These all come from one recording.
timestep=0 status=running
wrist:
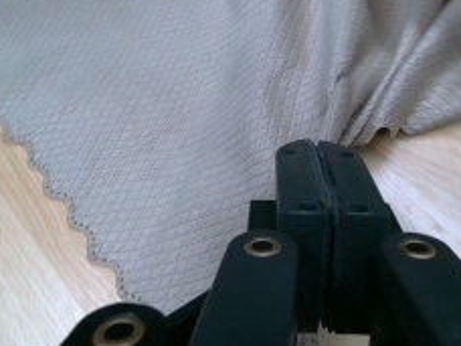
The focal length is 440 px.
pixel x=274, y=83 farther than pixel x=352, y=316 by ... 56 mm.
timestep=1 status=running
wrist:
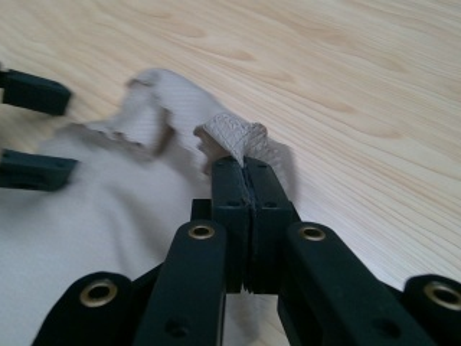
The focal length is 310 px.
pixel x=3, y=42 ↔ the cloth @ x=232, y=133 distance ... 262 mm.
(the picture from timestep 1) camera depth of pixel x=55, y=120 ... 216 mm.
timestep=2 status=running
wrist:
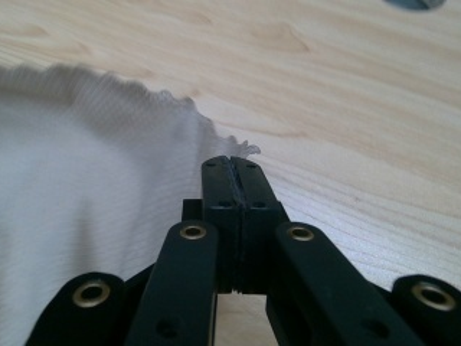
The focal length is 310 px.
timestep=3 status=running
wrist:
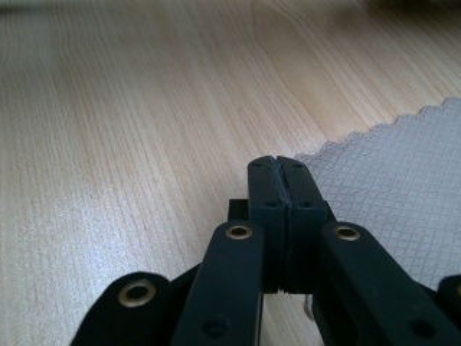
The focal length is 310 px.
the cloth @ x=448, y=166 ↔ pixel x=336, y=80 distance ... 61 mm.
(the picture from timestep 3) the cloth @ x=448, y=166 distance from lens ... 123 mm.
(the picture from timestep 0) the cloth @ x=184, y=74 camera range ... 153 mm.
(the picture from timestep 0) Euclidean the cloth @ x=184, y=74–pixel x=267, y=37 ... 31 mm.
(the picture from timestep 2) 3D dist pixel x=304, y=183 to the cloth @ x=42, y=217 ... 131 mm.
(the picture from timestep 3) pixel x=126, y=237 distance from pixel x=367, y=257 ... 79 mm.
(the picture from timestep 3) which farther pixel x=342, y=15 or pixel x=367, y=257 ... Pixel x=342, y=15.
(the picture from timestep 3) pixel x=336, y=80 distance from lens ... 143 mm.
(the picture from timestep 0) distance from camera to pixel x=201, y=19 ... 165 mm.
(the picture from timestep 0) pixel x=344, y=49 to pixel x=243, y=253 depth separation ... 62 mm.
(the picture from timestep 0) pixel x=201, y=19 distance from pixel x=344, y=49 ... 60 mm.
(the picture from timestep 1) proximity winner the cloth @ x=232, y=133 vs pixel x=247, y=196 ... Pixel x=247, y=196.
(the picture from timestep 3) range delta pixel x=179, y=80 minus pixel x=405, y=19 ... -24 mm.
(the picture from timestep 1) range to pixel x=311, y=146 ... 203 mm.
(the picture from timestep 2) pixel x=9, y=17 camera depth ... 205 mm.
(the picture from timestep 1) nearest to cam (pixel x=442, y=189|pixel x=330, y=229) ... Pixel x=330, y=229.
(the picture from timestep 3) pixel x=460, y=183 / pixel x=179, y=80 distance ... 125 mm.
